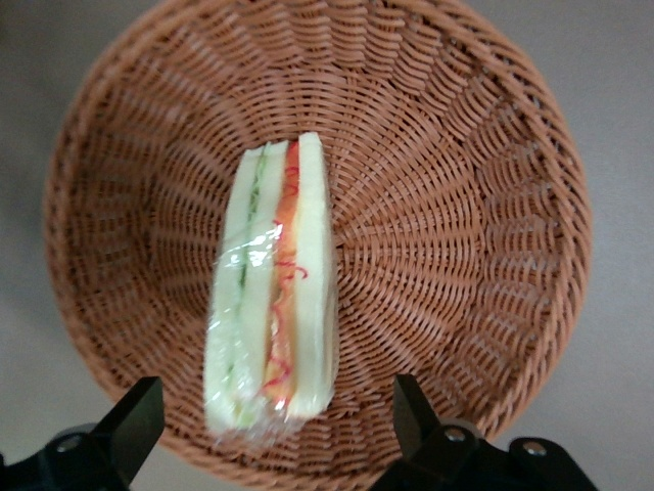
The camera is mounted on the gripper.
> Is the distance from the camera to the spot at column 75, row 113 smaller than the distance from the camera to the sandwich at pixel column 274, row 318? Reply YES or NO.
NO
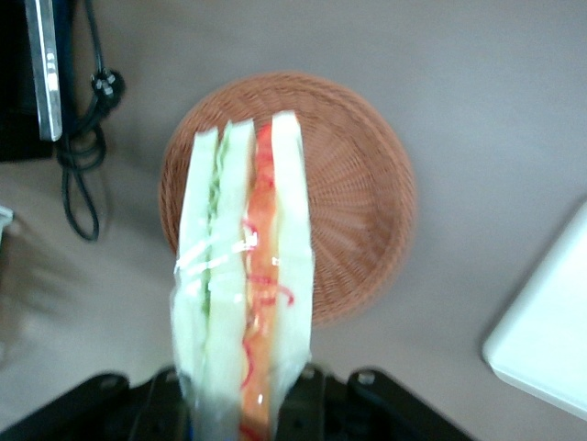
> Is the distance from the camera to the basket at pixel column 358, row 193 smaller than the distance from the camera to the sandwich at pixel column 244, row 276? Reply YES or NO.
NO
